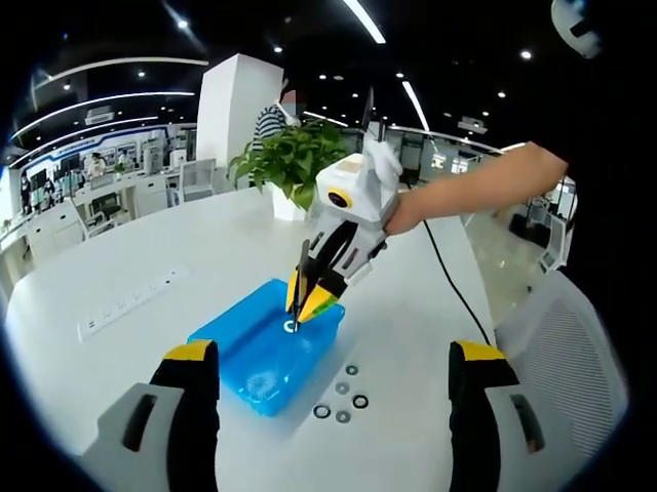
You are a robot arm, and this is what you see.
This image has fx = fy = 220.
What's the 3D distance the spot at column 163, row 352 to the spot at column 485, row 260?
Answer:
about 3.249 meters
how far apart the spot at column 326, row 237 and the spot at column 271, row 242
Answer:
about 0.340 meters
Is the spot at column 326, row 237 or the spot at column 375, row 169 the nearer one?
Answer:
the spot at column 375, row 169
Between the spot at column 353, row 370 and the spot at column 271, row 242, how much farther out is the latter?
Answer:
about 0.315 meters
